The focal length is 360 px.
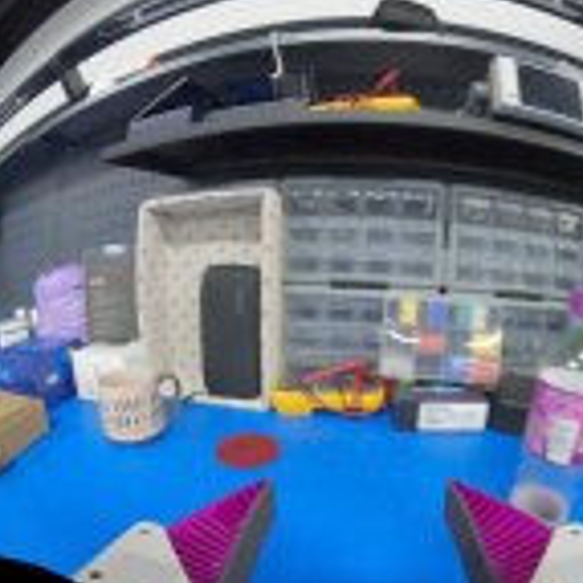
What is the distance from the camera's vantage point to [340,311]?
0.594 metres

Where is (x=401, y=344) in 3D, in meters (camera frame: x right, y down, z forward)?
(0.166, 0.079, 0.522)

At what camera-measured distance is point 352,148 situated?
0.608 meters

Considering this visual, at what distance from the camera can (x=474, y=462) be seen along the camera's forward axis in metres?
0.353

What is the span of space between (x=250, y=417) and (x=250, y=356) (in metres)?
0.094

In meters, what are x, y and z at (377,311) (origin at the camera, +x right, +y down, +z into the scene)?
(0.141, 0.032, 0.581)

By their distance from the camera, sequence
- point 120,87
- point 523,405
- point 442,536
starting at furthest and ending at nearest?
1. point 120,87
2. point 523,405
3. point 442,536

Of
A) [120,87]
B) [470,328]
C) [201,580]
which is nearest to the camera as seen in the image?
[201,580]

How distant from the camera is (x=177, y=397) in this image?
521 millimetres

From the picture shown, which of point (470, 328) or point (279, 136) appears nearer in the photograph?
point (470, 328)

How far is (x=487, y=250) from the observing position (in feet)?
1.713

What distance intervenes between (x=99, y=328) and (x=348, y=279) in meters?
0.484

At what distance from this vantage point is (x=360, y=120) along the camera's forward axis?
1.395 ft

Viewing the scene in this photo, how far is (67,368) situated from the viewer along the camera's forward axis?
0.580 metres

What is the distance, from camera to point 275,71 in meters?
0.603

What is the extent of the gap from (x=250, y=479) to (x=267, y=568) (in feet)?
0.451

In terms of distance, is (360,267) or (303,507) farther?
(360,267)

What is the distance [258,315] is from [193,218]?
23.1 centimetres

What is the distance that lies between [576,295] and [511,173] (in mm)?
556

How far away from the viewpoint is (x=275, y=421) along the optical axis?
1.658ft

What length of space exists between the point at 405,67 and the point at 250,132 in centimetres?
33.7

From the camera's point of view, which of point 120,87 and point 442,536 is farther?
point 120,87

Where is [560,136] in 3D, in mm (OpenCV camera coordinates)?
(374, -253, 377)
